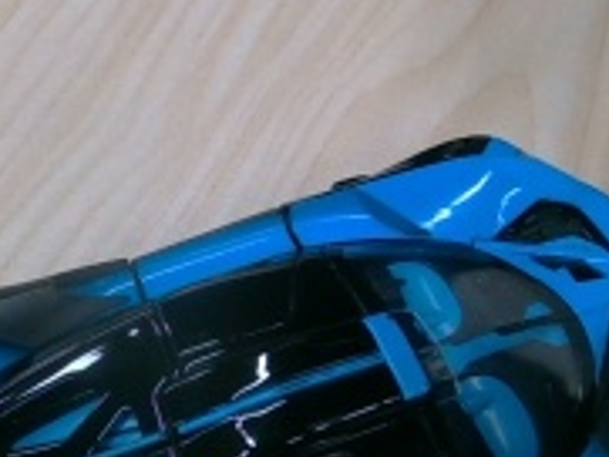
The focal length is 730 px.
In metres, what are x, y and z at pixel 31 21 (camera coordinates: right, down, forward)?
(-0.062, -0.048, 0.160)

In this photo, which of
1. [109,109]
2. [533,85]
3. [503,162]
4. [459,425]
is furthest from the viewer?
[533,85]

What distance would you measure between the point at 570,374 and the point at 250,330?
39mm

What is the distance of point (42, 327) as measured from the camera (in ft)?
0.305

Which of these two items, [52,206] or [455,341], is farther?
[52,206]

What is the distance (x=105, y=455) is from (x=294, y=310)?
1.20 inches

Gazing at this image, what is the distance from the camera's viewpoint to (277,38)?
167mm

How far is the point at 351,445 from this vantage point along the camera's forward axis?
3.42 inches

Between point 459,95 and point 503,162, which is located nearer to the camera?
point 503,162

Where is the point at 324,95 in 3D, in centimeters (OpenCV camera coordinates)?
(0.4, -2.8, 16.0)

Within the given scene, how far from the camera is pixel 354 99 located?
0.161 metres

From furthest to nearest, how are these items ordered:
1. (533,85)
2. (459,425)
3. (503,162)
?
(533,85) → (503,162) → (459,425)

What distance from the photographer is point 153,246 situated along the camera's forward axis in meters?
0.134

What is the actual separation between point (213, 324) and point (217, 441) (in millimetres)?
16

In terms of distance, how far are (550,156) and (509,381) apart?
0.241ft

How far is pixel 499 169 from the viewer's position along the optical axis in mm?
123

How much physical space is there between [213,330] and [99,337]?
0.015 meters

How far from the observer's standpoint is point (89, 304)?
0.096 metres

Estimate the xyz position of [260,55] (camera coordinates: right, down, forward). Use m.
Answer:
(-0.010, -0.038, 0.164)

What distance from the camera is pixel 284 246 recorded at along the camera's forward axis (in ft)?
0.353

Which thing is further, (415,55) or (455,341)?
(415,55)

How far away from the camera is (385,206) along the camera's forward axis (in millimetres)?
116

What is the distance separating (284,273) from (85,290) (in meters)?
0.027
